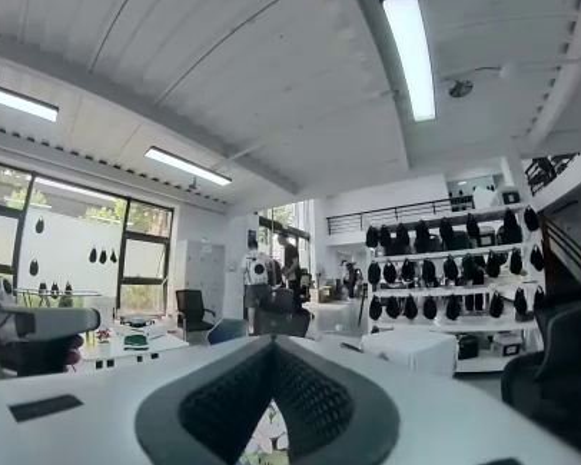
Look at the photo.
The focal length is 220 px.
### Report the depth difference of pixel column 100, row 239 with respect to pixel column 146, row 70.
1) 5.2 feet
2) 2.4 feet
3) 11.4 feet
1

### Measure how much further back pixel column 318, row 188 is relative to pixel column 322, row 108.
1) 5.6 feet
2) 11.7 feet
3) 2.7 feet
4) 24.3 feet
1

### Camera distance of pixel column 128, row 233?
1) 5.3 feet
2) 1.2 feet
3) 2.5 feet
4) 11.1 feet
4

### Pixel column 218, row 202 — depth?
1) 31.5 feet
2) 15.1 feet
2

### How far would I have to move to get from pixel column 218, row 202 to pixel column 318, row 188 in a straight line?
1) 22.8 feet
2) 13.0 feet
3) 4.2 feet
4) 7.4 feet
4

### Work out how far pixel column 191, row 140 is from the camera's viewpoint.
1) 4.3 feet
2) 7.2 feet
3) 11.8 feet
2

### Please give distance of pixel column 191, row 140 from pixel column 322, row 108.
1) 4.8 feet
2) 2.3 feet
1

### Taking depth into account, what's the distance between pixel column 100, row 239 and pixel column 128, row 233?
1) 1.2 feet
2) 1.7 feet
2

